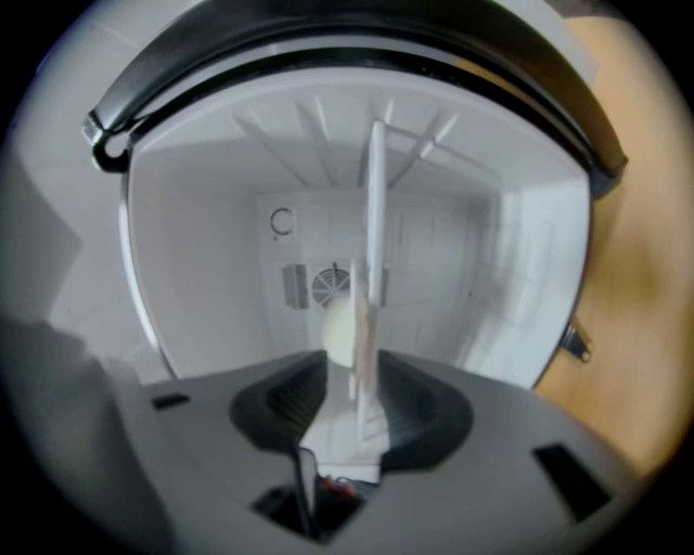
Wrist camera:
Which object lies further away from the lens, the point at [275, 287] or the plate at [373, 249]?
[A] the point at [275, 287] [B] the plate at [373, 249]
A
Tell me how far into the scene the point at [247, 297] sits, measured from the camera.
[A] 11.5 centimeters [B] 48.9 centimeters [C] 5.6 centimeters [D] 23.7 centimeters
D
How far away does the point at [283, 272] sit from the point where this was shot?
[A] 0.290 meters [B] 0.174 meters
A
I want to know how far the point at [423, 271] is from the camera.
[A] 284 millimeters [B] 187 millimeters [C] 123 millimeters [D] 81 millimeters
A
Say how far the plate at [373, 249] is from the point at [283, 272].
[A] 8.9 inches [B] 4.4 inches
A
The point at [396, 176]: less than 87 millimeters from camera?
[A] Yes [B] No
B
